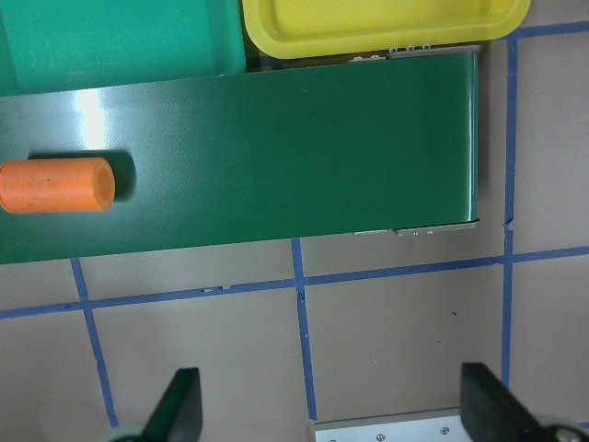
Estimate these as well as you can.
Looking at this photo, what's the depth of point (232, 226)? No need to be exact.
39 centimeters

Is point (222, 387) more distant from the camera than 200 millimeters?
yep

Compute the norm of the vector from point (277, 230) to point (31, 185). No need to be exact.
21 centimeters

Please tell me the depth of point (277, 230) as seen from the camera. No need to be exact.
40 centimeters

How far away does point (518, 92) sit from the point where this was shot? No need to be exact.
44 centimeters

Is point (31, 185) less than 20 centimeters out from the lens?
nope

